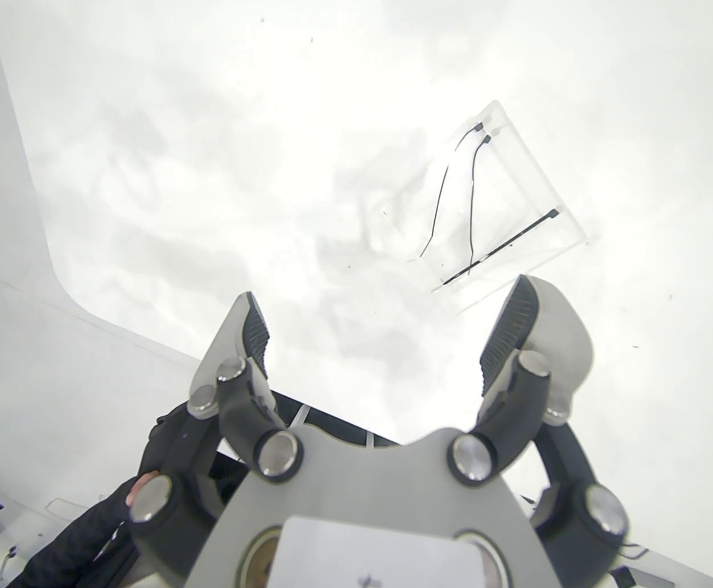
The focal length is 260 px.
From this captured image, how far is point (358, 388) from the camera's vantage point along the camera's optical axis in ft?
0.945

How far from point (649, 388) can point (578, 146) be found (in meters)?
0.217

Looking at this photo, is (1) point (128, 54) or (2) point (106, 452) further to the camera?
(2) point (106, 452)

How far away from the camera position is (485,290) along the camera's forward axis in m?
0.199

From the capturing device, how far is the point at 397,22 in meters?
0.136

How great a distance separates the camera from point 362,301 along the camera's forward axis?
232mm

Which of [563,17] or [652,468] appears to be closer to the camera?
[563,17]

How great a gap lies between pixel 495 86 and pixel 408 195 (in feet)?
0.268

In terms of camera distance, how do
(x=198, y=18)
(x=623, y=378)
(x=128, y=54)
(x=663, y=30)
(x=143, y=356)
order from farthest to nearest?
1. (x=143, y=356)
2. (x=623, y=378)
3. (x=128, y=54)
4. (x=198, y=18)
5. (x=663, y=30)

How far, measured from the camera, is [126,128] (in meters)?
0.209

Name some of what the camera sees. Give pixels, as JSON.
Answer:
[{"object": "clear tray", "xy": [564, 222]}]

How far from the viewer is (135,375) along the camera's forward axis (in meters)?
1.642

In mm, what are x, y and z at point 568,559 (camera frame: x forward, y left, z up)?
(52, -43, -54)

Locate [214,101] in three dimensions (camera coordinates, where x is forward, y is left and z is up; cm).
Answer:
(18.3, 10.1, 13.9)

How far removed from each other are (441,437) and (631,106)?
209mm

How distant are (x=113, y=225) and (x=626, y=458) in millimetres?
552

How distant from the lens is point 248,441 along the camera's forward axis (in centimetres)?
6.6

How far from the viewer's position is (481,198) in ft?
0.550
